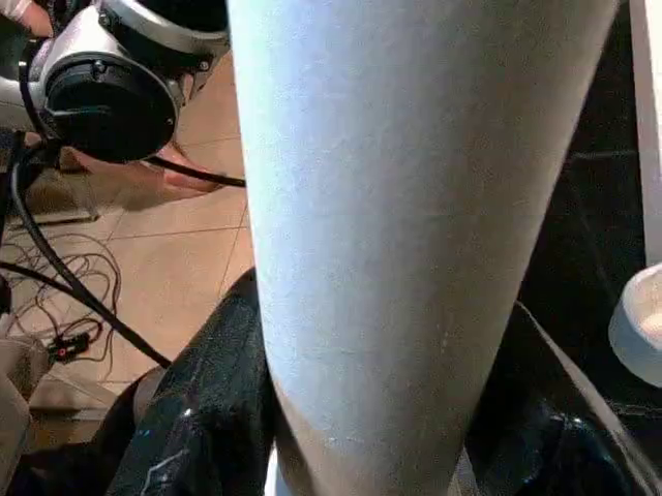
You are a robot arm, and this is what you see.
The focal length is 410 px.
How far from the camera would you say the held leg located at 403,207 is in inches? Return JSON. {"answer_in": 1.9}
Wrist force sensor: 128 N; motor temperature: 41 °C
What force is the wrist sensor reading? The wrist force sensor reads 128 N.
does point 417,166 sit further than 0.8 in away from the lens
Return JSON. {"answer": true}
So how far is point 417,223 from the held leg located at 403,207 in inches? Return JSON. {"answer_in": 0.1}
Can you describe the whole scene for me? A big, pale cylinder fills the middle of the view, with shiny black shapes on both sides of its lower end. At the upper left is part of a silver and black robot arm, with bare feet and dark cables on a beige tiled floor. On the right there is a dark surface with a small white round object at the edge.
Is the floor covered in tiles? Yes, the floor has light beige tiles.
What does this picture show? It shows a close-up of a large white cylinder, with part of a robot arm and a tiled floor with cables behind it.
